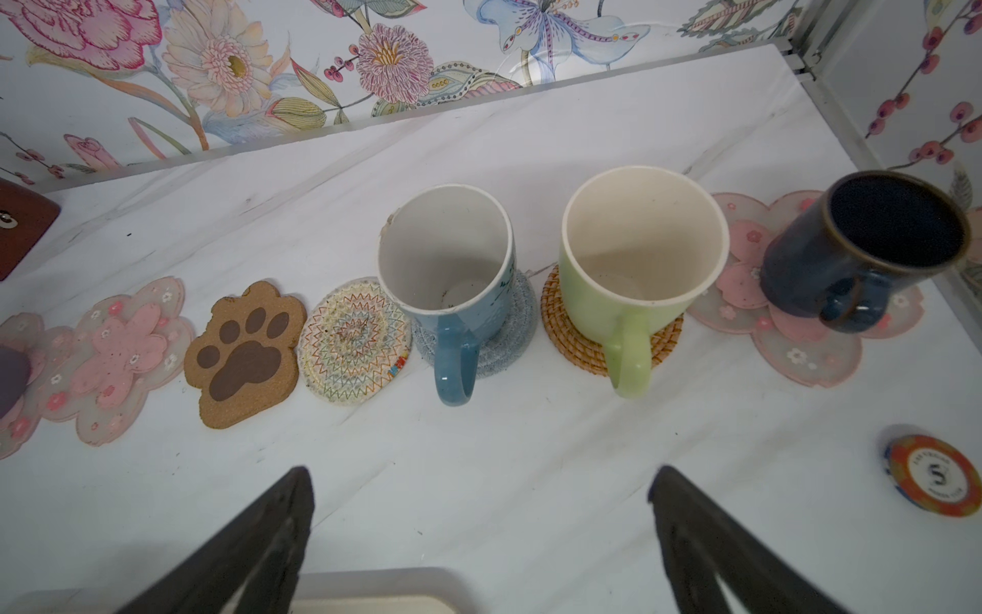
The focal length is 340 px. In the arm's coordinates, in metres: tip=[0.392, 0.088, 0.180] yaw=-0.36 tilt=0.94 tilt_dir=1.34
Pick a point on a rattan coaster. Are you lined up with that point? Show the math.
Rattan coaster: at (584, 352)
Spot straight below the gripper: (515, 479)
Offset right in the picture: about 0.058 m
Offset up in the picture: about 0.082 m
Picture right, in the arm's axes = (cos(yaw), sin(yaw)) = (cos(-0.36), sin(-0.36)) = (0.936, -0.352)
Picture up, in the arm's axes = (-sin(yaw), cos(yaw)) = (0.352, 0.936)
Move = offset right * picture right + offset up * picture up = 0.058 * (0.936, -0.352) + 0.082 * (0.352, 0.936) = (0.083, 0.056) m
New position = tip + move = (0.392, 0.088) + (0.083, 0.056) = (0.475, 0.144) m
Length of the move = sqrt(0.083^2 + 0.056^2) = 0.100 m
Lined up (within 0.02 m)? 0.100 >= 0.02, so no
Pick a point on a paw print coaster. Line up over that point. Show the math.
Paw print coaster: at (240, 361)
Spot straight below the gripper: (515, 479)
Offset right in the picture: about -0.243 m
Offset up in the picture: about 0.089 m
Picture right, in the arm's axes = (cos(yaw), sin(yaw)) = (cos(-0.36), sin(-0.36)) = (0.936, -0.352)
Picture up, in the arm's axes = (-sin(yaw), cos(yaw)) = (0.352, 0.936)
Move = offset right * picture right + offset up * picture up = -0.243 * (0.936, -0.352) + 0.089 * (0.352, 0.936) = (-0.196, 0.169) m
New position = tip + move = (0.392, 0.088) + (-0.196, 0.169) = (0.196, 0.257) m
Length of the move = sqrt((-0.196)^2 + 0.169^2) = 0.259 m
Lined up before moving (within 0.02 m)? 0.259 >= 0.02, so no
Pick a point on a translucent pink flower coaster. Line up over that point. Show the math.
Translucent pink flower coaster: at (813, 354)
Spot straight below the gripper: (515, 479)
Offset right in the picture: about 0.212 m
Offset up in the picture: about 0.072 m
Picture right, in the arm's axes = (cos(yaw), sin(yaw)) = (cos(-0.36), sin(-0.36)) = (0.936, -0.352)
Picture up, in the arm's axes = (-sin(yaw), cos(yaw)) = (0.352, 0.936)
Move = offset right * picture right + offset up * picture up = 0.212 * (0.936, -0.352) + 0.072 * (0.352, 0.936) = (0.224, -0.007) m
New position = tip + move = (0.392, 0.088) + (0.224, -0.007) = (0.616, 0.081) m
Length of the move = sqrt(0.224^2 + (-0.007)^2) = 0.224 m
Lined up before moving (within 0.02 m)? 0.224 >= 0.02, so no
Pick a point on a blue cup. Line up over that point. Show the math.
Blue cup: at (448, 239)
Spot straight below the gripper: (515, 479)
Offset right in the picture: about -0.037 m
Offset up in the picture: about 0.145 m
Picture right, in the arm's axes = (cos(yaw), sin(yaw)) = (cos(-0.36), sin(-0.36)) = (0.936, -0.352)
Picture up, in the arm's axes = (-sin(yaw), cos(yaw)) = (0.352, 0.936)
Move = offset right * picture right + offset up * picture up = -0.037 * (0.936, -0.352) + 0.145 * (0.352, 0.936) = (0.016, 0.149) m
New position = tip + move = (0.392, 0.088) + (0.016, 0.149) = (0.408, 0.237) m
Length of the move = sqrt(0.016^2 + 0.149^2) = 0.150 m
Lined up before moving (within 0.02 m)? 0.150 >= 0.02, so no
